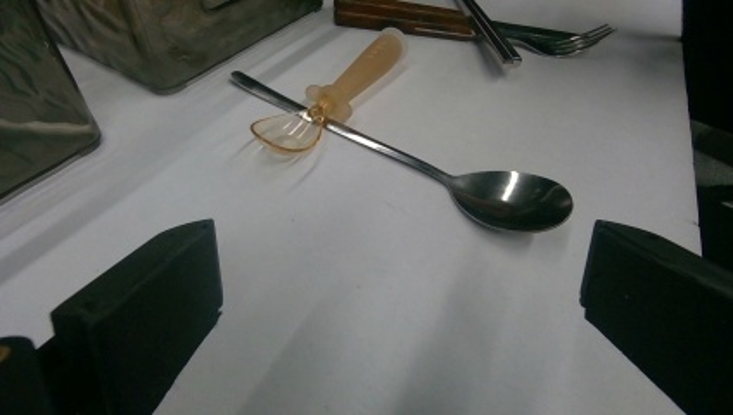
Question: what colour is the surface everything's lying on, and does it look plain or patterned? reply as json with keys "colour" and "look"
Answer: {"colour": "white", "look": "plain"}

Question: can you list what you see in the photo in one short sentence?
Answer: there's a metal spoon, a small utensil with a beige handle, a fork, something with a brown handle, some dark see-through containers and two black gripper fingers.

Question: Give me the range from the camera to the point at (26, 102). Tell me briefly.
Answer: 137 mm or so.

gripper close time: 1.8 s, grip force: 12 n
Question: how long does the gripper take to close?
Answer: the gripper takes 1.8 s to close.

Question: If I'm looking through this camera, how far away is the steel spoon near (510, 199)? Tell me briefly.
Answer: It's roughly 163 mm from the lens.

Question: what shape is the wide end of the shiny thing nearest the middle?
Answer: a rounded oval

Question: Depth estimate for the point at (367, 317), please. Tell me briefly.
Answer: The camera is 134 mm from the point at (367, 317).

Question: I want to know how far the steel spoon near (510, 199) is from the point at (367, 317). Tell me briefly.
Answer: It comes to 81 mm.

